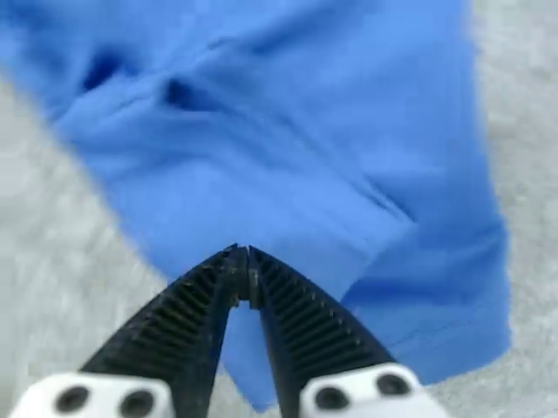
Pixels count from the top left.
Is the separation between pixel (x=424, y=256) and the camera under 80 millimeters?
No.
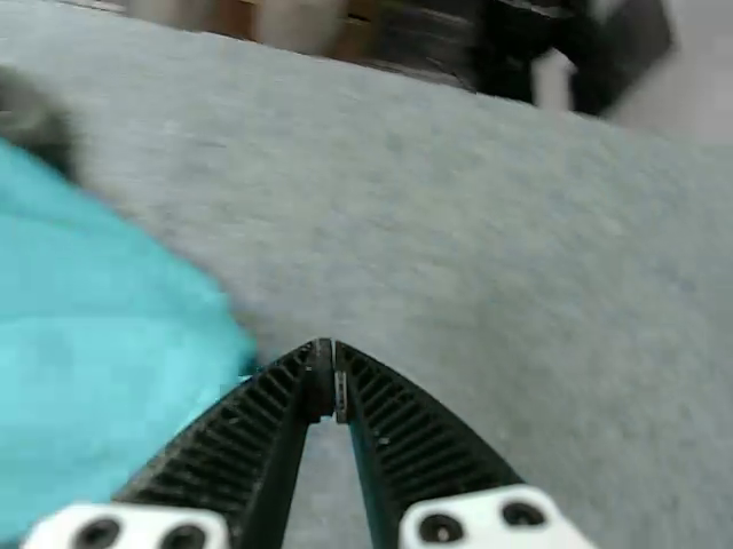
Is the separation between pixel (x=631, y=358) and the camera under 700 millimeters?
Yes.
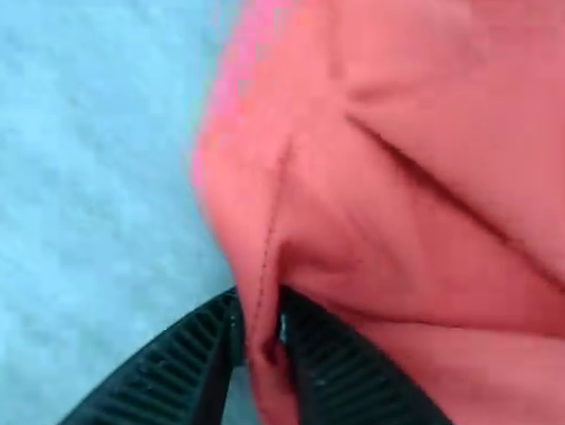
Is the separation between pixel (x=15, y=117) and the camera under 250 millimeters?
Yes.
